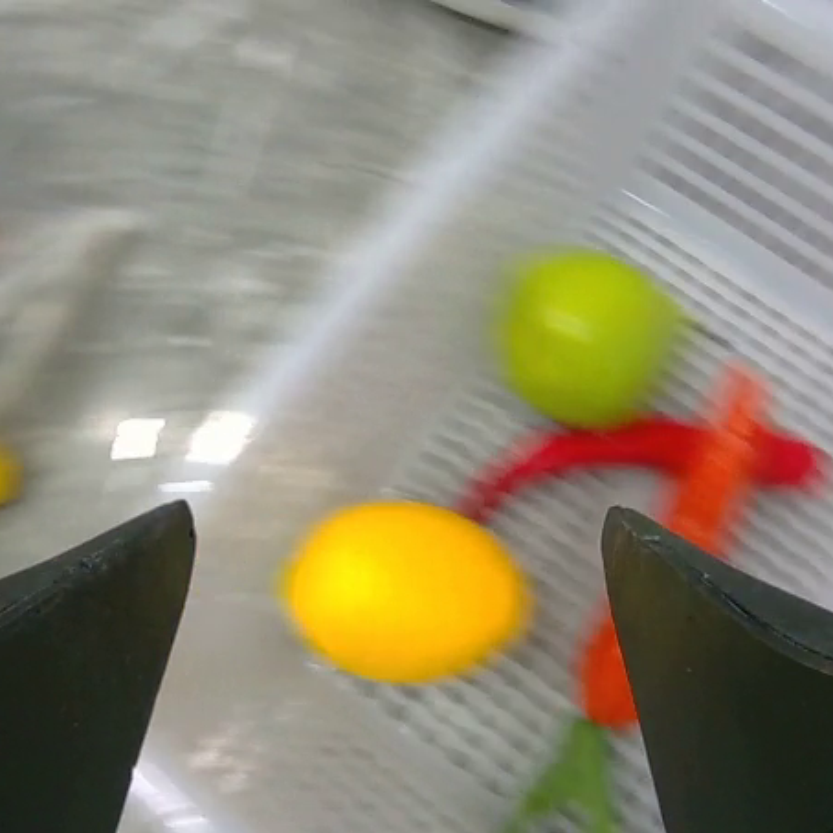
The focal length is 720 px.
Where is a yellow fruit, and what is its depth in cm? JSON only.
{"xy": [402, 591], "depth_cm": 25.1}
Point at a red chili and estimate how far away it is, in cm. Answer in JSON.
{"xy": [652, 441], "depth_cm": 30.9}
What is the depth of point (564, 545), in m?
0.319
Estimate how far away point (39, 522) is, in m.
0.320
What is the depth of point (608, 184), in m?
0.335
